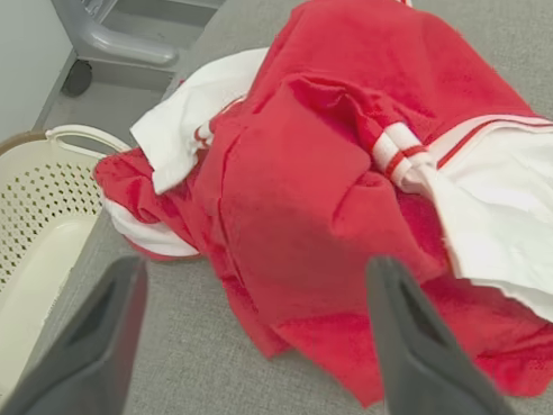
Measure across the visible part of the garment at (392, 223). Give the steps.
True span ≈ 24.7 cm
Edge pixels: (225, 60), (551, 378)
Span in the image = √((551 - 225)² + (378 - 60)²) = 455 px
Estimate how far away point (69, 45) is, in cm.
80.6
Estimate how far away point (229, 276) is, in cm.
29.2
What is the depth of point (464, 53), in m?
0.287
